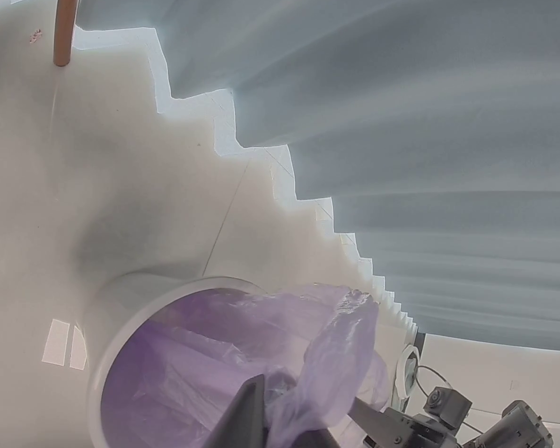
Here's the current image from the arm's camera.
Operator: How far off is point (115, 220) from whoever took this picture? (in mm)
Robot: 343 millimetres
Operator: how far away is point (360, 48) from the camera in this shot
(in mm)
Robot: 276 millimetres
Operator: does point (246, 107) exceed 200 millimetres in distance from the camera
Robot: yes
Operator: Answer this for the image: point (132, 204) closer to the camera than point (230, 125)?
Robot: yes
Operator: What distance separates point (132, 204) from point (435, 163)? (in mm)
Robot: 522 millimetres
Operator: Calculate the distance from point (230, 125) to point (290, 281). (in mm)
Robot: 437 millimetres
